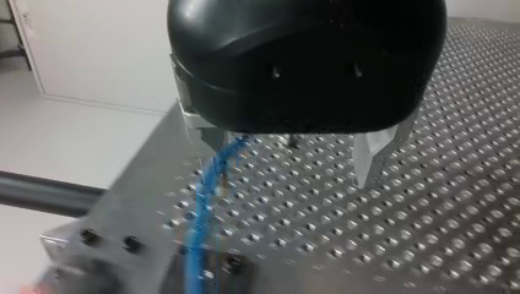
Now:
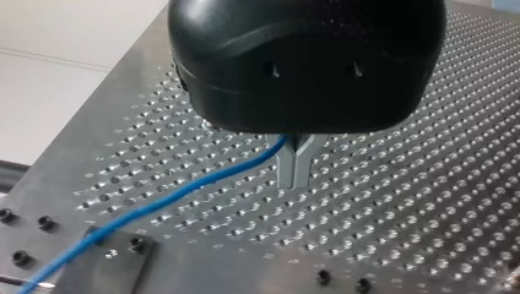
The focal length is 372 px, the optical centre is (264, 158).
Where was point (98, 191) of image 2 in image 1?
[182, 210]
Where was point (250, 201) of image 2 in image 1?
[344, 218]
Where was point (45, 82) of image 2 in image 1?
[86, 128]
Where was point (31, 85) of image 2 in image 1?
[72, 131]
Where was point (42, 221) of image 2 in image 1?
[128, 241]
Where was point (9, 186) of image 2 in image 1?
[83, 209]
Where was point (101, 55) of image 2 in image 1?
[139, 101]
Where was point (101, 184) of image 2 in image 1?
[183, 203]
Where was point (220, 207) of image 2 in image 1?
[312, 225]
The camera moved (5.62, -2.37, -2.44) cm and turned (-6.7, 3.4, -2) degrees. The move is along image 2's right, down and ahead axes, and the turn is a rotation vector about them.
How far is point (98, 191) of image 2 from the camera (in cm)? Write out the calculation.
In image 1: (182, 210)
Lens distortion: small
With the camera's turn undone = (182, 210) rotated by (6.7, -3.4, 2) degrees = (158, 163)
Disparity in x = 158 − 98 = 60 px
Pixels from centre = 158 − 264 = -106 px
Depth = (focal length × move right − pixels from centre × move ahead) / disparity = (372 × 5.62 − (-106) × (-2.44)) / 60 = (2090.64 − 258.64) / 60 = 1832 / 60 = 30.5 cm
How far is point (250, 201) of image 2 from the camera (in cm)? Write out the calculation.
In image 1: (344, 218)
Lens distortion: small
With the camera's turn undone = (344, 218) rotated by (6.7, -3.4, 2) degrees = (319, 176)
Disparity in x = 319 − 250 = 69 px
Pixels from centre = 319 − 264 = 55 px
Depth = (focal length × move right − pixels from centre × move ahead) / disparity = (372 × 5.62 − 55 × (-2.44)) / 69 = (2090.64 − (-134.2)) / 69 = 2224.84 / 69 = 32.2 cm
